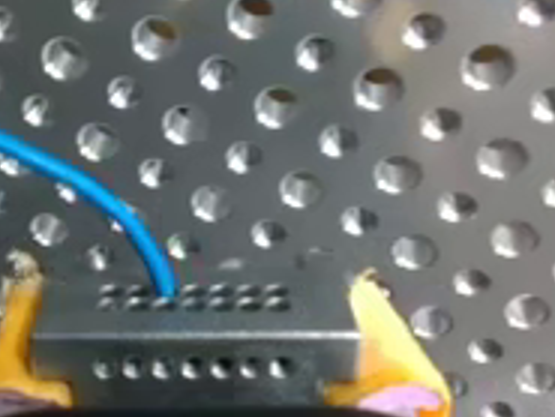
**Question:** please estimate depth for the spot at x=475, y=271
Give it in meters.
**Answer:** 0.205m

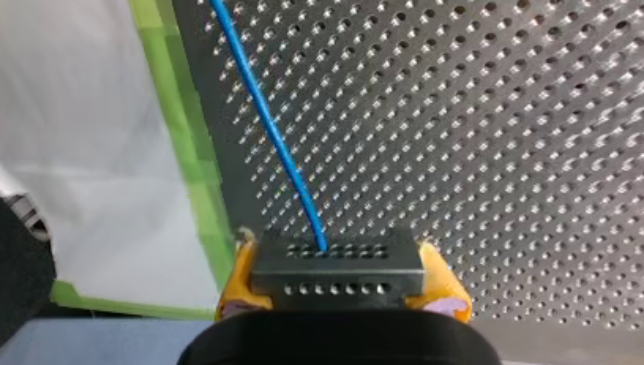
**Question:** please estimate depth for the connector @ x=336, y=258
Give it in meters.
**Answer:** 0.119m

